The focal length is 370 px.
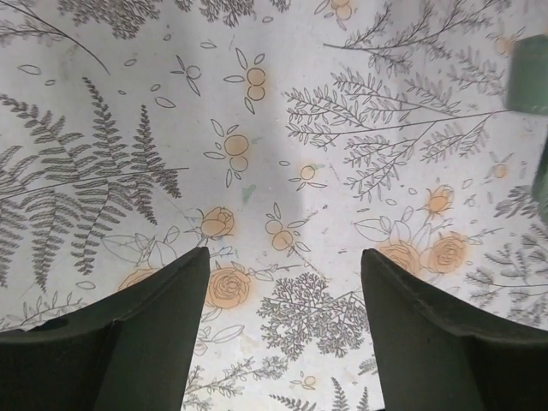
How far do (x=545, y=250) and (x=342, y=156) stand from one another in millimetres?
177

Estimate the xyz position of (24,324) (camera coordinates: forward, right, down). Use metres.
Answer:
(0.199, -0.132, 0.063)

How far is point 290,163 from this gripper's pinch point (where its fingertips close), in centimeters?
7.2

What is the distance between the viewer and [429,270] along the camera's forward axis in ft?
0.79

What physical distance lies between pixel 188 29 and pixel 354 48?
87 millimetres

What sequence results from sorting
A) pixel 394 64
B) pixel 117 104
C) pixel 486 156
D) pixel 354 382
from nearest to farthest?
pixel 117 104 < pixel 394 64 < pixel 486 156 < pixel 354 382

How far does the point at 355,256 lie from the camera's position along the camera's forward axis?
22.8 cm

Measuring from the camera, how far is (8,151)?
17.9 cm

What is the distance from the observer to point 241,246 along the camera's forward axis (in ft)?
0.70

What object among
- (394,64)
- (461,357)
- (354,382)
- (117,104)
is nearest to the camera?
(461,357)

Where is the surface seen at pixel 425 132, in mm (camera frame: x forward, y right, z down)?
(218, 92, -44)

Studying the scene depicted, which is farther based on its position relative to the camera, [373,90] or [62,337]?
[373,90]

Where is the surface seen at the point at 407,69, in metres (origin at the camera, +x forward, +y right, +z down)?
(0.207, 0.076, -0.078)

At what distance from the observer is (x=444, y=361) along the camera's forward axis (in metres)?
0.07

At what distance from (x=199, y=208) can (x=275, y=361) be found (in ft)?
0.36

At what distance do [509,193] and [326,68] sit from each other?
15.2cm

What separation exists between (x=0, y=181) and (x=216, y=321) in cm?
13.2

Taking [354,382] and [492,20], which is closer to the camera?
[492,20]

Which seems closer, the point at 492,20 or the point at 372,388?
the point at 492,20

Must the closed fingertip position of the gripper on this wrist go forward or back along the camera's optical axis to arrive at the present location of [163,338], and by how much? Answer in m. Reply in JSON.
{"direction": "back", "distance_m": 0.052}

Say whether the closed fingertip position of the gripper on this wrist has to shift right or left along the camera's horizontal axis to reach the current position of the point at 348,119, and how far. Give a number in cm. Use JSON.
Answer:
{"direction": "right", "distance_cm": 3.8}

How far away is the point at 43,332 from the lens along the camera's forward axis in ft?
0.23

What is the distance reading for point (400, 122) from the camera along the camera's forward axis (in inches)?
8.40

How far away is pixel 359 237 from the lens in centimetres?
22.5

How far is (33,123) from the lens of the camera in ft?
0.58

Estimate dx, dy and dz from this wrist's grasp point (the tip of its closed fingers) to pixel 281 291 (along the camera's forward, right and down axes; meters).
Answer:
(0.075, 0.000, 0.032)

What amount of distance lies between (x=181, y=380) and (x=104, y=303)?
0.04m
